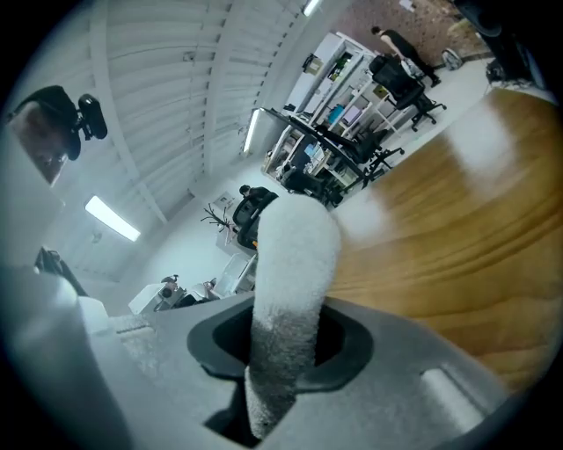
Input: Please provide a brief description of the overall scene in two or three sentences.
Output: The photo shows a tilted, fisheye view of an indoor workspace with a pale ceiling, office chairs, and shelving in the background. A fuzzy, whitish elongated object stands in the foreground beside a glossy wooden surface. A person in dark clothing is bending over in the distance.
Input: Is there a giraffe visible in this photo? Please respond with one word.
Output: No
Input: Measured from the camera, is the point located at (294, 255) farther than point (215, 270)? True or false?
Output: False.
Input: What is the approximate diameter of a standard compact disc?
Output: A standard compact disc is approximately 12 centimetres in diameter.
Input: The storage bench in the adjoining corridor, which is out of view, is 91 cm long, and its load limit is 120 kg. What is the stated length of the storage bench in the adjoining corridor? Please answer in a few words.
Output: 91 cm
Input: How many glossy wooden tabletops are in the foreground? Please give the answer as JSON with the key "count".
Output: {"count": 1}
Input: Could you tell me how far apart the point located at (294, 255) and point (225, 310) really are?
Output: Approximately 0.2ft.
